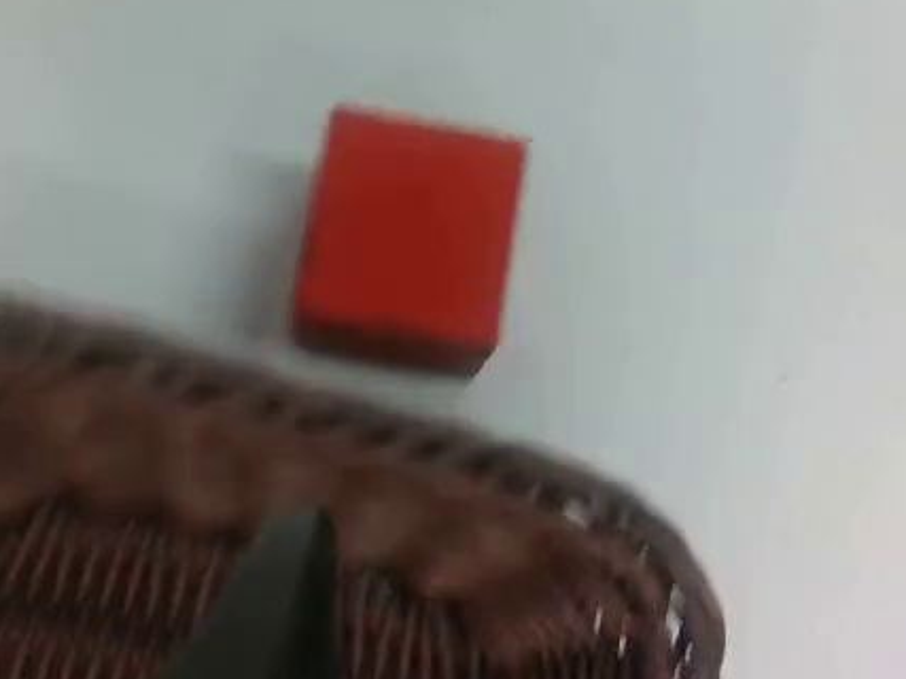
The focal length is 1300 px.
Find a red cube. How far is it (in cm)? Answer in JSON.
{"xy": [416, 198], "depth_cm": 28.6}
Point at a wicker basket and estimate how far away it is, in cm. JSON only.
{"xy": [15, 491], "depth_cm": 27.9}
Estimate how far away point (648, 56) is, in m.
0.351
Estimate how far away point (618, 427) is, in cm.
32.4
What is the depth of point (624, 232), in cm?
33.7
